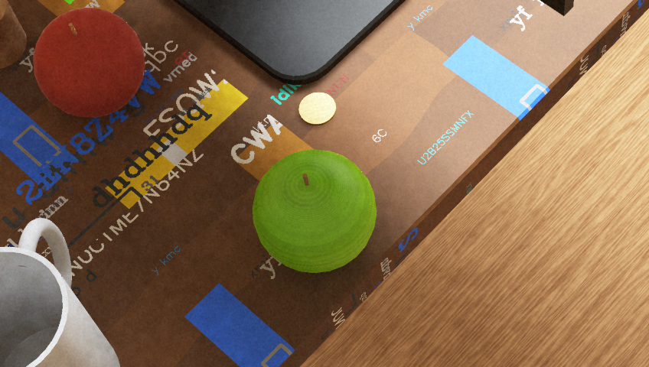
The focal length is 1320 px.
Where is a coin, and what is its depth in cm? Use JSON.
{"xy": [317, 108], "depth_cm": 85.9}
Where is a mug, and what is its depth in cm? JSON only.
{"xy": [43, 307], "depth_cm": 77.9}
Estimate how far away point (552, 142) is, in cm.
188.7
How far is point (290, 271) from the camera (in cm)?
80.8
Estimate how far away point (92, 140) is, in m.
0.871
